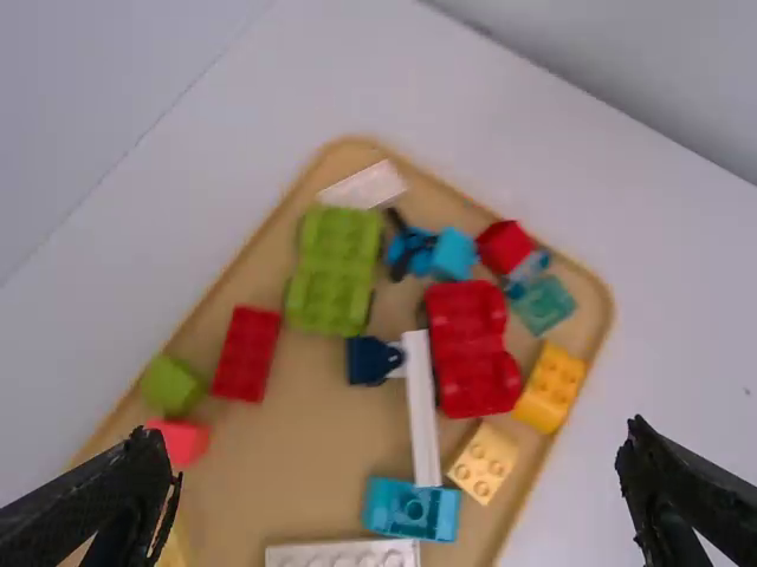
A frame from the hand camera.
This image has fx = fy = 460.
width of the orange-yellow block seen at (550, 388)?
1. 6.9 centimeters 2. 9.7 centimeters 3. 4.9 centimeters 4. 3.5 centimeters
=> 4.
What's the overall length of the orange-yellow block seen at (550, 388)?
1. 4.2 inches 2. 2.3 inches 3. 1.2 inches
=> 2.
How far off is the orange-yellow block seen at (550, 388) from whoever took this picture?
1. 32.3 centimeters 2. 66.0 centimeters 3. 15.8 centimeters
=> 1.
